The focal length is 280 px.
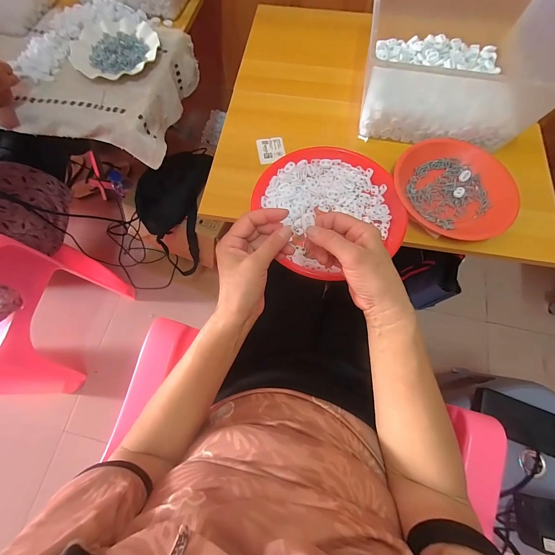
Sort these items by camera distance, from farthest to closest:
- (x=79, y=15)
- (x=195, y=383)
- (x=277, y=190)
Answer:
(x=79, y=15)
(x=277, y=190)
(x=195, y=383)

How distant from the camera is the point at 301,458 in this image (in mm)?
286

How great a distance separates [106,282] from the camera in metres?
0.791

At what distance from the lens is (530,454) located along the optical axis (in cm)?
52.3

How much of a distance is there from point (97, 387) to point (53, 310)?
271 mm

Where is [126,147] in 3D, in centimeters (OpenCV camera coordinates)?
(-30.0, -25.7, 54.3)

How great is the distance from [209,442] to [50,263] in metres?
0.538

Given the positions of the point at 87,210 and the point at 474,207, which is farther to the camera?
the point at 87,210

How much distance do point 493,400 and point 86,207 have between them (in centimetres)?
128.0

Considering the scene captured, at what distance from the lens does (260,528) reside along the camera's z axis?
211mm

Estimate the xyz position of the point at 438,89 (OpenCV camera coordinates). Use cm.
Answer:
(29.1, -34.2, 51.9)

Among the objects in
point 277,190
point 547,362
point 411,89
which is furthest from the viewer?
point 547,362

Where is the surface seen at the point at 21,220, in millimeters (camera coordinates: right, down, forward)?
(-507, -112, 534)

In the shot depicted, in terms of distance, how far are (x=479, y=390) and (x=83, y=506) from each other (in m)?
0.643

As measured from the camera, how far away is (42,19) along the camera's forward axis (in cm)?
59.1

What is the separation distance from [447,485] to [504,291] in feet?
2.853

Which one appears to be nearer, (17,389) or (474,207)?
(474,207)

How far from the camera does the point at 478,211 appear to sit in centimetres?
47.5

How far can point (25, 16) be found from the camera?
570mm

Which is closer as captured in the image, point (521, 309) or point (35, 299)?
point (35, 299)

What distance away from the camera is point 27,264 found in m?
0.530

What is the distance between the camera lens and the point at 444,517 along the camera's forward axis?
0.842 feet

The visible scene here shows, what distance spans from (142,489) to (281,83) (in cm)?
73.6
